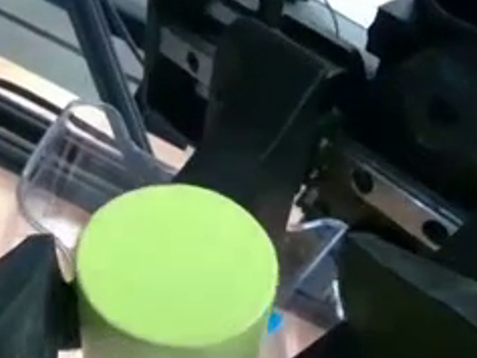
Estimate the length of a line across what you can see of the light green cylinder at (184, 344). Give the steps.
True span ≈ 2.6 cm
Edge pixels: (83, 353), (260, 338)
Span in pixels = sqrt((260 - 83)^2 + (353 - 338)^2) = 178 px
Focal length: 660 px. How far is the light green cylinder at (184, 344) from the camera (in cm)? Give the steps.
Distance = focal length * true span / span in pixels = 660 * 2.6 / 178 = 9.6 cm
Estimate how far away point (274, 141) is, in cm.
14.1
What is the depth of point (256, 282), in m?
0.09
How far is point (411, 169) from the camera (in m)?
0.15
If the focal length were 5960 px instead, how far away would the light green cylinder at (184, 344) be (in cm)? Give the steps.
Distance = focal length * true span / span in pixels = 5960 * 2.6 / 178 = 87.1 cm
